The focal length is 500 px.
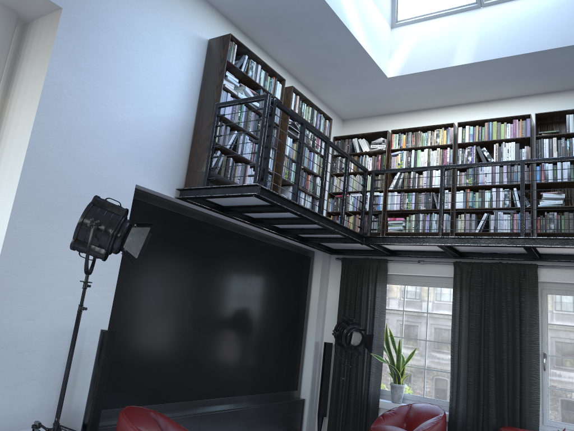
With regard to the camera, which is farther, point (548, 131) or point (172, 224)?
point (548, 131)

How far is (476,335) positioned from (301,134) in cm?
319

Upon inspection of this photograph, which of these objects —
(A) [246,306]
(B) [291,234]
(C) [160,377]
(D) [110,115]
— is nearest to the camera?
(D) [110,115]

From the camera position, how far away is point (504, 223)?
5.79 meters

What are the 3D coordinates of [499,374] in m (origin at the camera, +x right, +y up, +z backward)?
(2.38, -2.00, -5.56)

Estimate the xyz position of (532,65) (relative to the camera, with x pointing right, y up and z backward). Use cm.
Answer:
(277, 147, -561)

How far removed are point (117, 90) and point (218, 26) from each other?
5.25 ft

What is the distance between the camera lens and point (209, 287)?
517 cm

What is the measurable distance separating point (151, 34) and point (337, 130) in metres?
3.66

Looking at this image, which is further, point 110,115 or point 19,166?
point 110,115

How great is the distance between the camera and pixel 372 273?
21.9ft

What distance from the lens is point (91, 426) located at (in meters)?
3.57

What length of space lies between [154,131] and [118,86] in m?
0.51

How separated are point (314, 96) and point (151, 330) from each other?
155 inches

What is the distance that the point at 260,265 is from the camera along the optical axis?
5.95 m

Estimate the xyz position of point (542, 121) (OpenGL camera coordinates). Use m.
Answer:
(3.13, 0.90, -6.08)

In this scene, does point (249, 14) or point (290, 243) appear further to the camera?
point (290, 243)

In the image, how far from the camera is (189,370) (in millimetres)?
4890

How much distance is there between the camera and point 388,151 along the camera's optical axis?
690 cm

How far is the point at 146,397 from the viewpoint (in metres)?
4.42

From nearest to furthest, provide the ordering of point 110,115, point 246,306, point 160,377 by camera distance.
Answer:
1. point 110,115
2. point 160,377
3. point 246,306

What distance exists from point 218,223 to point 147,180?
45.4 inches

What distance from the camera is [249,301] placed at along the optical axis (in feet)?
18.8
